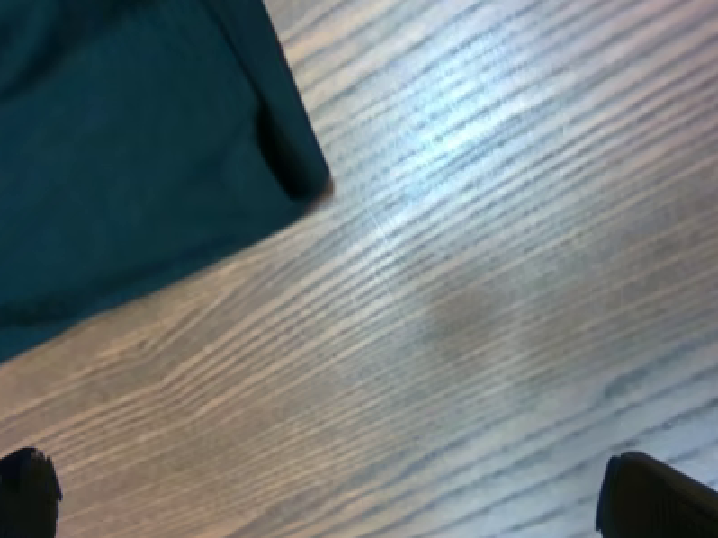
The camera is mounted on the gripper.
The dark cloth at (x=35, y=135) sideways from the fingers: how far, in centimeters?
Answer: 13.6 cm left.
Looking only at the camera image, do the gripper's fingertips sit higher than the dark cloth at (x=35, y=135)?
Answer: No.
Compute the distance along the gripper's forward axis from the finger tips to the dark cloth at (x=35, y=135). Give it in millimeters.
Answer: Around 195 mm.
